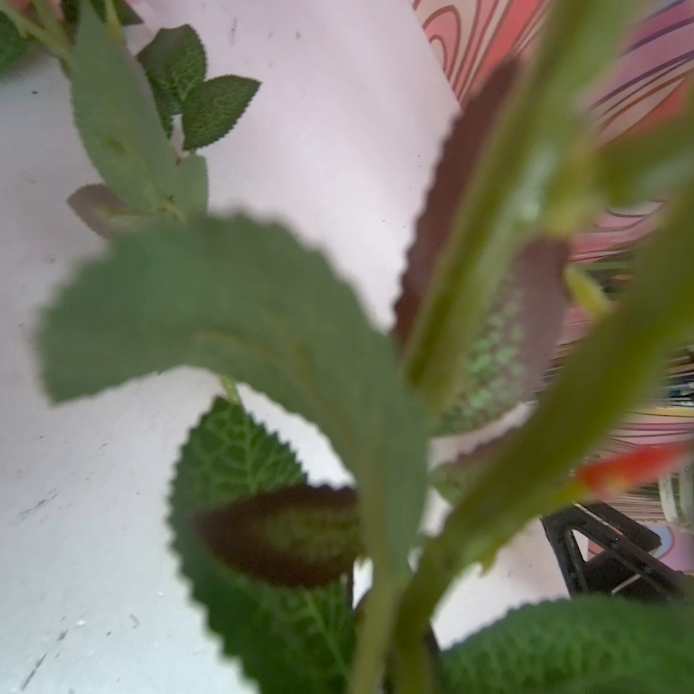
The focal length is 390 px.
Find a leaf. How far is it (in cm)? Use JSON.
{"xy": [215, 104], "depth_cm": 15.6}
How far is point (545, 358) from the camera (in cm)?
8.3
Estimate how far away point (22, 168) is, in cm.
14.5
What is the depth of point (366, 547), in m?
0.079
